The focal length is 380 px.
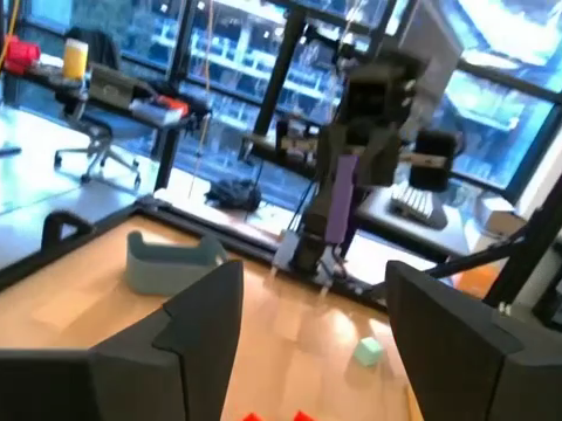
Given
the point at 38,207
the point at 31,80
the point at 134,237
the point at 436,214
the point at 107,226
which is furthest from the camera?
the point at 38,207

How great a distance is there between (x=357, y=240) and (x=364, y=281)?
0.352 m

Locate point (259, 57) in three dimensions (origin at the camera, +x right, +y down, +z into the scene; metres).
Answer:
(-0.191, -1.346, 3.343)

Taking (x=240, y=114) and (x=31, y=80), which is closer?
(x=31, y=80)

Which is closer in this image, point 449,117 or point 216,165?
point 449,117

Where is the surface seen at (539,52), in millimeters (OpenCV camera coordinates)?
(2053, -1262, 3004)

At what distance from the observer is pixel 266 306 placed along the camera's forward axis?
2.107 feet

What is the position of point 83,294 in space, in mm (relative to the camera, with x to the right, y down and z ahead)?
(-276, 117, 524)

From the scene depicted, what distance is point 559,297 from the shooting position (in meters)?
3.050

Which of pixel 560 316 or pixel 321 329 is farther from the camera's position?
pixel 560 316

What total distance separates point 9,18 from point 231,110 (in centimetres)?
181.1

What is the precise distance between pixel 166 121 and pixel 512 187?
2.942 m

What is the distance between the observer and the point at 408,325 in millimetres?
87

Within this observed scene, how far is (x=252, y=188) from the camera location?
325.5 centimetres

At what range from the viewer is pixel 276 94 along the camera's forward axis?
3.989 feet

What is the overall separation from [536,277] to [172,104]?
10.457ft

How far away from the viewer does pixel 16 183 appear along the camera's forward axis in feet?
8.122

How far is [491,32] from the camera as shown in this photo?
3011 mm

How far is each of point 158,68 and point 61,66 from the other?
130.5 cm

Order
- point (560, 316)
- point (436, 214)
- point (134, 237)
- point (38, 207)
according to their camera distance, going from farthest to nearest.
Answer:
point (560, 316), point (38, 207), point (436, 214), point (134, 237)

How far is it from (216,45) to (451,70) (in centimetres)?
257.2

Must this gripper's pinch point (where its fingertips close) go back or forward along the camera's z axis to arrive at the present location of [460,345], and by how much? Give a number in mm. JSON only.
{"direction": "back", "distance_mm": 42}

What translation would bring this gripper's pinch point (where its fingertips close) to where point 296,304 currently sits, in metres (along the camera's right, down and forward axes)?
(0.019, 0.150, 0.572)

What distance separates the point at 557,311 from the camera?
9.930ft

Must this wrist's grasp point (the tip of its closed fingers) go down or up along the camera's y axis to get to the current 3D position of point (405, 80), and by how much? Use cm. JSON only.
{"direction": "up", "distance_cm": 17.5}

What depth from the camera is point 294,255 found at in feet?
2.518

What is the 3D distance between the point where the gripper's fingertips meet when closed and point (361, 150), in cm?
32.4
